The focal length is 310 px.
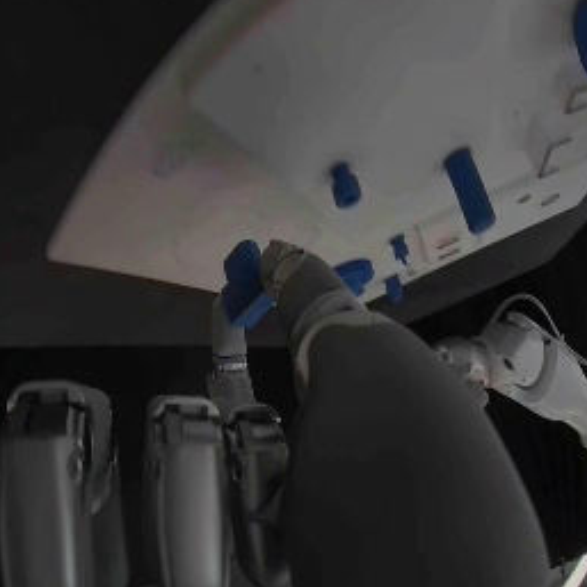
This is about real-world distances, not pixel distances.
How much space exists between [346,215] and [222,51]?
0.118 m

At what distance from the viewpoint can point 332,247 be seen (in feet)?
0.825

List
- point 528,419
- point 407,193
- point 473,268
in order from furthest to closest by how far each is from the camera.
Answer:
point 528,419
point 473,268
point 407,193

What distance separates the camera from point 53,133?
95 mm

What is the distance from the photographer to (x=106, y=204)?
0.425 feet

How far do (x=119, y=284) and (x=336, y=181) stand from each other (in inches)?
6.23

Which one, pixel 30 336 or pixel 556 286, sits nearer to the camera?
pixel 30 336

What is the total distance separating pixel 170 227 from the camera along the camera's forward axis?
16.4 centimetres

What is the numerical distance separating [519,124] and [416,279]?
0.280 meters

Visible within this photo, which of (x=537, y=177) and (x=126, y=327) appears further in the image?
(x=126, y=327)

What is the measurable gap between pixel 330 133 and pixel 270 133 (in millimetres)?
25

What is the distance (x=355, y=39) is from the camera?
0.089 meters

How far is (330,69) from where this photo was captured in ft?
0.318

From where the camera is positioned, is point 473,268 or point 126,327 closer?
point 126,327

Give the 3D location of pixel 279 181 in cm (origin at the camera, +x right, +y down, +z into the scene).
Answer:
(-0.7, -4.8, 16.4)

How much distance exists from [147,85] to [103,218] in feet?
0.205

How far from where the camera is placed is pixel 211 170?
0.140 metres

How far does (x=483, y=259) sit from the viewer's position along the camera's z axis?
43.4 centimetres

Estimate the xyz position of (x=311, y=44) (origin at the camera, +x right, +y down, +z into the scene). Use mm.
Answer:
(5, -63, 87)

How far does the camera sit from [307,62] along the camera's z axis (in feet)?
0.303

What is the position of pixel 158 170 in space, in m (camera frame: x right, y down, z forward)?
(-0.059, -0.046, 0.127)

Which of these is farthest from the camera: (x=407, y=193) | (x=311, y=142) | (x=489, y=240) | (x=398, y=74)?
(x=489, y=240)

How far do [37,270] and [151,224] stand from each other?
3.09 inches
